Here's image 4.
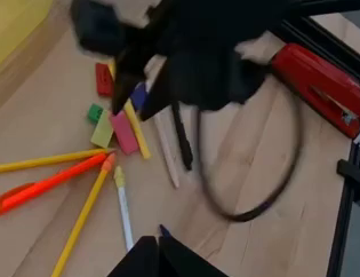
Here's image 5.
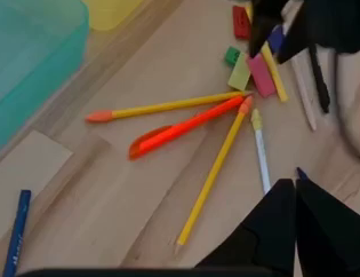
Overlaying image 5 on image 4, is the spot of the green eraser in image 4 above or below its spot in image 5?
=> below
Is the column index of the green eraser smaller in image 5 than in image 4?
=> no
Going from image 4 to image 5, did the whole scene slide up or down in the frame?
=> up
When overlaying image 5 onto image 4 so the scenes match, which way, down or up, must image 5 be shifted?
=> down
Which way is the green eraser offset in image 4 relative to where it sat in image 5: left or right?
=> left
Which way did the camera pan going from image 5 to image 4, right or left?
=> right
